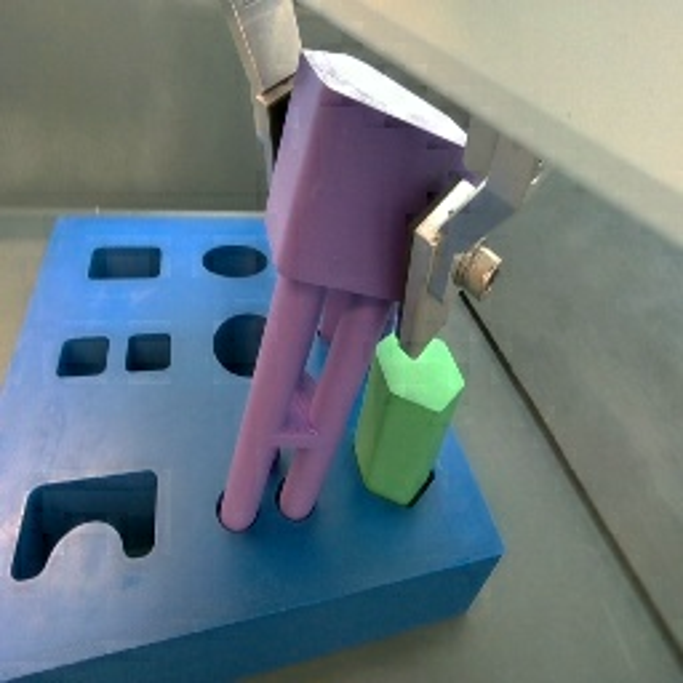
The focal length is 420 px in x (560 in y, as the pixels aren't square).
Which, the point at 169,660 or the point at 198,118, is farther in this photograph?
the point at 198,118

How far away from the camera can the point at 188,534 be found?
176 mm

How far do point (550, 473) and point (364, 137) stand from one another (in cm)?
26.2

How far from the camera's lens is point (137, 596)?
0.521ft

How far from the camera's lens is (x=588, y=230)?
13.48 inches

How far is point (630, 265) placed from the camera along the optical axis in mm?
312

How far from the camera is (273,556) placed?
17.7 centimetres

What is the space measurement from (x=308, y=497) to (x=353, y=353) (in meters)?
0.059

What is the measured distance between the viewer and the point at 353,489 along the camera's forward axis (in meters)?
0.203

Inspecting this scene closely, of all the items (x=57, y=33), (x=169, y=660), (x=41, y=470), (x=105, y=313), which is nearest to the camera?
(x=169, y=660)

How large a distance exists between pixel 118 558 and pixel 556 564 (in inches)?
9.59

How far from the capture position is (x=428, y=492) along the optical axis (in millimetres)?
209

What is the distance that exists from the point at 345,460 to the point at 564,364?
20.6 cm

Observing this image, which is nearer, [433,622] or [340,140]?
[340,140]

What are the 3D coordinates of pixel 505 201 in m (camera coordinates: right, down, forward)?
(0.039, -0.024, 0.095)

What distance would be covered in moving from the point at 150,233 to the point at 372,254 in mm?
224

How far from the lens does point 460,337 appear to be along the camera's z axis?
1.218ft

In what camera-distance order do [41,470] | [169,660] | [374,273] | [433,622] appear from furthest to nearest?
[433,622]
[41,470]
[169,660]
[374,273]

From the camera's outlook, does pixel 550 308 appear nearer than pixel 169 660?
No

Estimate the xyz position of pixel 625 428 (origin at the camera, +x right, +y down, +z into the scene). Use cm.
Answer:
(19.8, 4.4, 28.0)

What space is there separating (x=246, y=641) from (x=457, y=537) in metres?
0.101

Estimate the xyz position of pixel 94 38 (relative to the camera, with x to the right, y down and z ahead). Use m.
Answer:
(-0.197, -0.187, 0.340)

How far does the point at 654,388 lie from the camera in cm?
27.7
